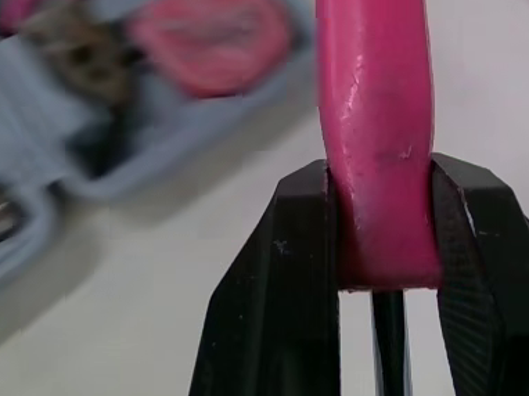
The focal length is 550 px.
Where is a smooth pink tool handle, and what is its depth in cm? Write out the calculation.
Position in the image: (375, 79)
Edge pixels: (321, 68), (430, 64)
Apparent size = sqrt((430 - 321)^2 + (68 - 64)^2) = 109 px
Actual size: about 1.9 cm
Depth = focal length * actual size / apparent size = 550 * 1.9 / 109 = 9.6 cm
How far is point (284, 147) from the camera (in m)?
0.228
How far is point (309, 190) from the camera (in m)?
0.081
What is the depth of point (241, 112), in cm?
22.6
